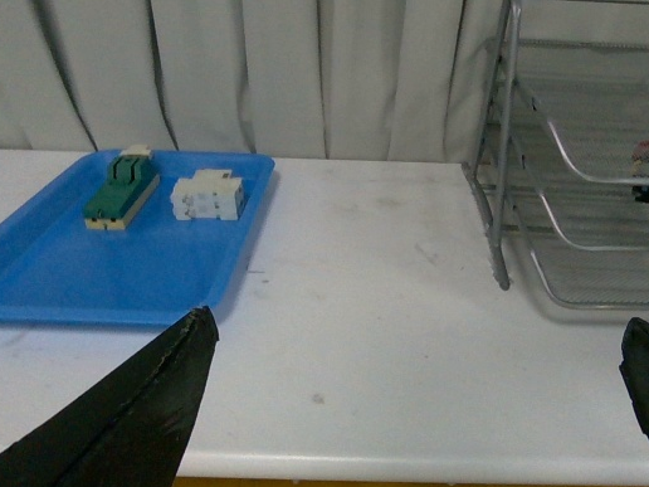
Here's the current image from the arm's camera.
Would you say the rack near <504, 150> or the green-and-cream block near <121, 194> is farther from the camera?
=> the green-and-cream block
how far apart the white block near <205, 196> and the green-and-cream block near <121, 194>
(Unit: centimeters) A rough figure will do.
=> 11 cm
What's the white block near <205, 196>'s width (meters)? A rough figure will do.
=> 0.08 m
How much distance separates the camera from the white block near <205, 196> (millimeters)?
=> 594 mm
